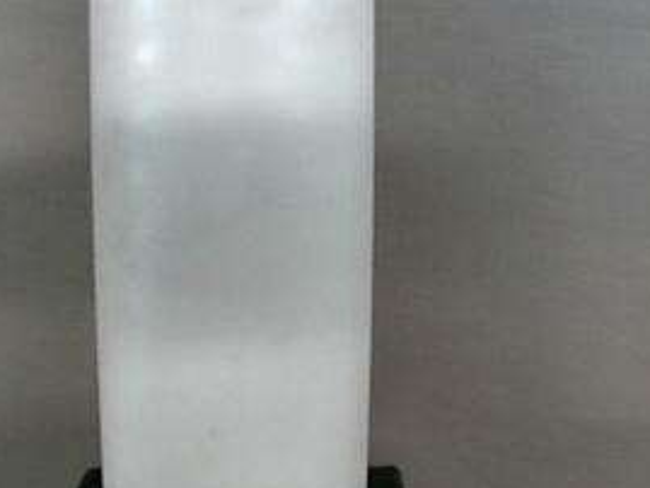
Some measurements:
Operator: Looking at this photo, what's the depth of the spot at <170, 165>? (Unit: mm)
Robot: approx. 104 mm
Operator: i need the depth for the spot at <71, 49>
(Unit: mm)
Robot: approx. 177 mm
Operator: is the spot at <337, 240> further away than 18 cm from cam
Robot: no
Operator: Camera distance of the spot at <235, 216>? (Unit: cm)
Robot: approx. 10.5 cm
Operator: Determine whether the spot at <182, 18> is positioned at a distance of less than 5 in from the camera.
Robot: yes
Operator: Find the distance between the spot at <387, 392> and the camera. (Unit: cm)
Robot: approx. 18.9 cm
